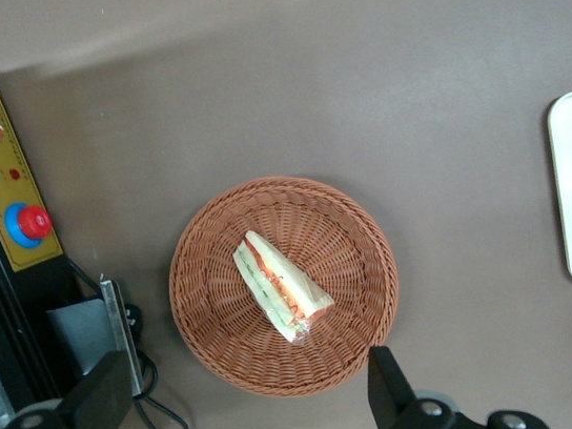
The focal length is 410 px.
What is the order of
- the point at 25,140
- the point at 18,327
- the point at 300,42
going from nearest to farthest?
1. the point at 18,327
2. the point at 300,42
3. the point at 25,140

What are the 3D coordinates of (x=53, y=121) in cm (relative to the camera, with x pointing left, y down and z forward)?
(30.9, -12.4, 55.4)

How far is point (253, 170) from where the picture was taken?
550 millimetres

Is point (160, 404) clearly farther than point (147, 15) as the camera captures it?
Yes

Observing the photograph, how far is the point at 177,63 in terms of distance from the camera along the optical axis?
21.07 inches

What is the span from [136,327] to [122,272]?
7.9cm

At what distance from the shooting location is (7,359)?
442mm

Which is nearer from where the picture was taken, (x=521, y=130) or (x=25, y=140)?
(x=521, y=130)

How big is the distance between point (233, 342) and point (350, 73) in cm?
39.5

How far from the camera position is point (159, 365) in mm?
599

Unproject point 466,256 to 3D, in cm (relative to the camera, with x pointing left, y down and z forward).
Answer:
(-25.0, 5.7, 55.2)

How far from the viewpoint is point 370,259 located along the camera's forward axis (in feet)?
1.739

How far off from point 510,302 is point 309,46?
44.5 cm

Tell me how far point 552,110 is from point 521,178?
9.3 cm

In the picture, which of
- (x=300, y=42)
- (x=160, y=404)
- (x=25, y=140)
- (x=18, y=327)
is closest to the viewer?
(x=18, y=327)

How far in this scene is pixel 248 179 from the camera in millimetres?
553

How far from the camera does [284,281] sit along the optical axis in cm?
47.2

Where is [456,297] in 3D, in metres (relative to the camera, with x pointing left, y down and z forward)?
(-0.240, 0.116, 0.561)

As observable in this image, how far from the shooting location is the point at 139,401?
0.601m

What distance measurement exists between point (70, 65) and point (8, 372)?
0.377 metres

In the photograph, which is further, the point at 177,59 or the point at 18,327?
the point at 177,59

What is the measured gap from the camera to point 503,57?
1.678 feet

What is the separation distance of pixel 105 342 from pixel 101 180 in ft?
0.704
